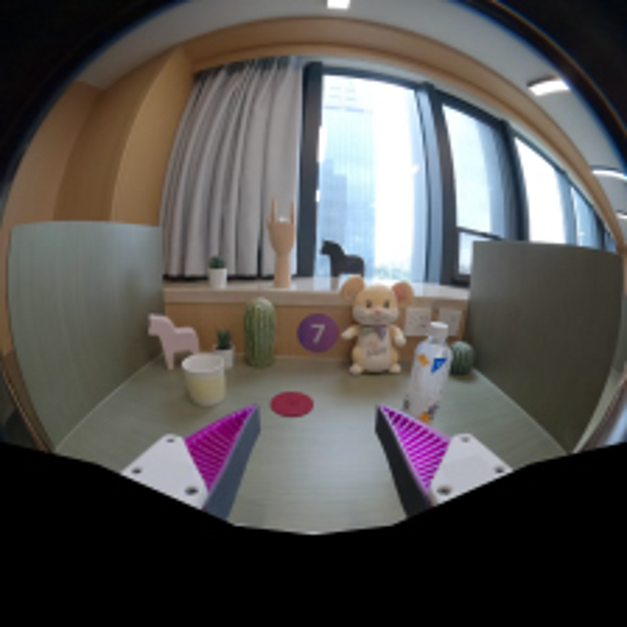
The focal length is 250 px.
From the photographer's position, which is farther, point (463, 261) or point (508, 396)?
point (463, 261)

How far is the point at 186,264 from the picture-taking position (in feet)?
2.841

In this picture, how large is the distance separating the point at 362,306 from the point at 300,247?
61.6 centimetres

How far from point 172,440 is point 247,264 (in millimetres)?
910

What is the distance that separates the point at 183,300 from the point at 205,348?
16.9 cm

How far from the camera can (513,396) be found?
425mm

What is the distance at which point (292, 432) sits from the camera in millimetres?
401

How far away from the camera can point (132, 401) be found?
16.05 inches

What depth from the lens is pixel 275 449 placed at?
0.355 meters

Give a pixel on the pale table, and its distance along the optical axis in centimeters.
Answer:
[309, 463], 32.6 centimeters

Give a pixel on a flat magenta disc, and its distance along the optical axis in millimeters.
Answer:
[292,404], 486 millimeters

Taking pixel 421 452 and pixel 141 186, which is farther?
pixel 141 186

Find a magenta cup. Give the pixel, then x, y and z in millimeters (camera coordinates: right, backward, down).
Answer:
[208, 376], at (-204, -432, 123)

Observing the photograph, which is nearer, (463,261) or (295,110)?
(295,110)

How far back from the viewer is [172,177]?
877 millimetres

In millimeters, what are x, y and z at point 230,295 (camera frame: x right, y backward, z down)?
(-242, -686, -51)

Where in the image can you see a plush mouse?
[376, 323]

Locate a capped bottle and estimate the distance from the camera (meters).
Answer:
(432, 370), 0.320 meters

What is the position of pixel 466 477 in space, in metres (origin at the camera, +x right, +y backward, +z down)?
(0.056, -0.060, 0.061)

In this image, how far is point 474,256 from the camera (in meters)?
0.636

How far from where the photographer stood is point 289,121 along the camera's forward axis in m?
0.877

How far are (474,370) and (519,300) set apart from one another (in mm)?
277
